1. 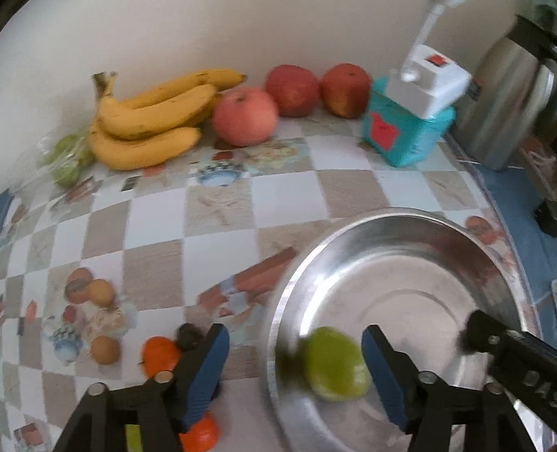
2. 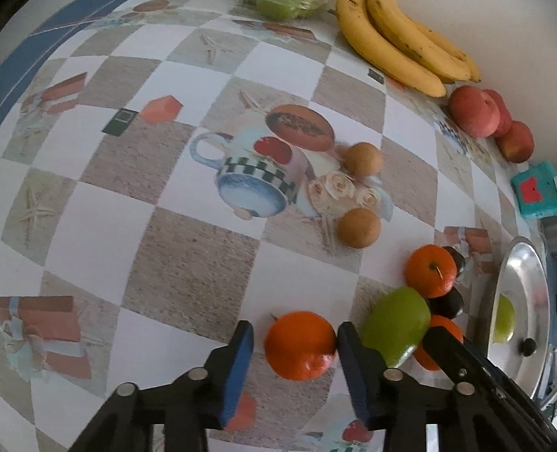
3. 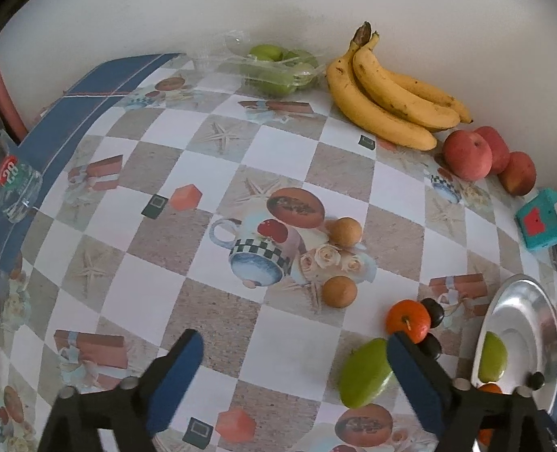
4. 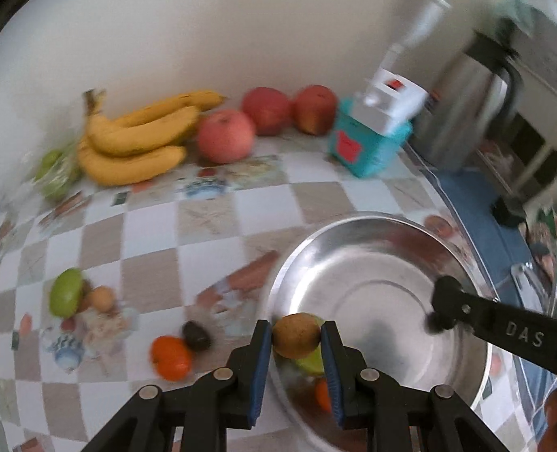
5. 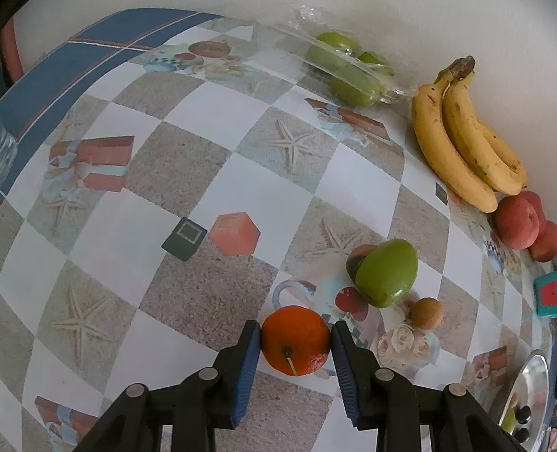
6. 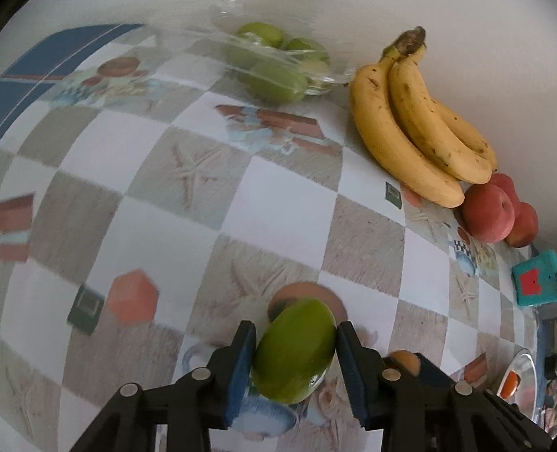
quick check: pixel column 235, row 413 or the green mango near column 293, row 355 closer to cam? Pixel column 235, row 413
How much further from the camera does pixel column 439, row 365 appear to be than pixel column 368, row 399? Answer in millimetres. Roughly 90 millimetres
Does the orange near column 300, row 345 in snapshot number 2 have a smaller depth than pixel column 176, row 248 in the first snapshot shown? Yes
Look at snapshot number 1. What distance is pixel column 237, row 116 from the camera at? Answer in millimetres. Roughly 237 millimetres
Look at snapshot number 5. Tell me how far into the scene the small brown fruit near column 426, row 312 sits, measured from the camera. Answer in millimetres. Roughly 145 millimetres
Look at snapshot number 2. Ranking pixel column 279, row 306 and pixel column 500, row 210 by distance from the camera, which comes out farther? Pixel column 500, row 210
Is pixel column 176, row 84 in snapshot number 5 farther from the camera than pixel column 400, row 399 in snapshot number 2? Yes
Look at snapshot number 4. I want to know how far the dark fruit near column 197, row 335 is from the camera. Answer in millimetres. Roughly 169 millimetres
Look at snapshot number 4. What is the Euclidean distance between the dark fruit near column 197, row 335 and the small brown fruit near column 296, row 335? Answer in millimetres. Roughly 98 millimetres
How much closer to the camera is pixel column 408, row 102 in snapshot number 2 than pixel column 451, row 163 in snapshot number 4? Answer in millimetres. 134 millimetres
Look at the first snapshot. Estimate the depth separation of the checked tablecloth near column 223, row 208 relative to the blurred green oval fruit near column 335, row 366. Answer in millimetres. Roughly 100 millimetres
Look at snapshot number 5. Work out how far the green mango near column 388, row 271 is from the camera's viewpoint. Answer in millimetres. Roughly 133 millimetres
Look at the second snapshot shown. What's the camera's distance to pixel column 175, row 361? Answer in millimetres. Roughly 111 millimetres
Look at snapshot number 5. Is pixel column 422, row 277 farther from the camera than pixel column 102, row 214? Yes
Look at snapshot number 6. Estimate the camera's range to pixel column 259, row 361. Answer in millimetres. Roughly 100 millimetres
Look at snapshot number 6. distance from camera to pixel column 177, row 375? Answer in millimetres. Roughly 104 millimetres
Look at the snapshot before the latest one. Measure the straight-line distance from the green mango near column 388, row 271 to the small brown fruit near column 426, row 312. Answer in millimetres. Roughly 53 millimetres
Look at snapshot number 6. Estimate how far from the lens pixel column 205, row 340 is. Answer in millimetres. Roughly 117 millimetres
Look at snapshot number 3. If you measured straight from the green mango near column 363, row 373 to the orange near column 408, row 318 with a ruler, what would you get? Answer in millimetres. Roughly 54 millimetres
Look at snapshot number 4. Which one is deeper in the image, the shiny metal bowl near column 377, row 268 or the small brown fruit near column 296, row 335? The shiny metal bowl
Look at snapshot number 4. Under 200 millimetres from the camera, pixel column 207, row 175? No
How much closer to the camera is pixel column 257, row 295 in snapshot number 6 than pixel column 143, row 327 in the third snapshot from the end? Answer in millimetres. 52 millimetres
